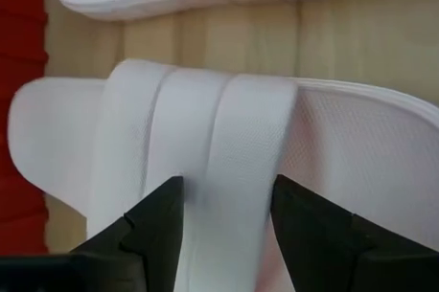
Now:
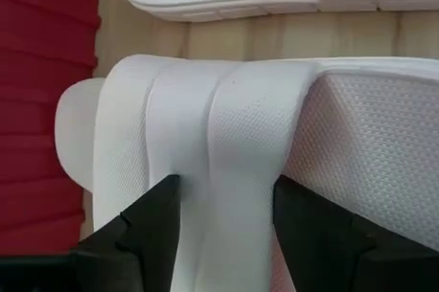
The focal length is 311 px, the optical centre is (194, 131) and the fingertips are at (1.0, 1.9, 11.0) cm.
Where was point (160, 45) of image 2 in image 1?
[100, 45]
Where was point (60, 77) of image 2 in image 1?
[14, 74]
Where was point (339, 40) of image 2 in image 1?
[253, 32]
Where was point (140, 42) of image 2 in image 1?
[82, 41]
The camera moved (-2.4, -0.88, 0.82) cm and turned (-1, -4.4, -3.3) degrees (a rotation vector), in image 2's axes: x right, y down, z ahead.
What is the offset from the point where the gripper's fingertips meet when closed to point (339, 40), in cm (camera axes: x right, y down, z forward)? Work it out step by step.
Match in image 1: (253, 32)
Lens distortion: small
Corrected for the turn = (253, 32) rotated by (1, 4.4, 3.3) degrees = (285, 28)
Shift in x = 285 − 339 = -54 px
Pixels from centre = 285 − 194 = 91 px
Depth = (focal length × move right − pixels from centre × move ahead) ÷ shift = (311 × (-2.4) − 91 × 0.82) ÷ (-54) = (-746.4 − 74.62) ÷ (-54) = -821.02 ÷ (-54) = 15.2 cm
Right of the camera = (x − centre x) × depth ÷ focal length = (339 − 194) × 15.2 ÷ 311 = 7.1 cm
Down from the camera = (y − centre y) × depth ÷ focal length = (40 − 131) × 15.2 ÷ 311 = -4.4 cm
Offset = (right, down, depth) − fingertips = (7.1, -4.4, 15.2) − (1.0, 1.9, 11.0) = (6.1, -6.3, 4.2) cm
If I closed now, would that point be between the fingertips? no
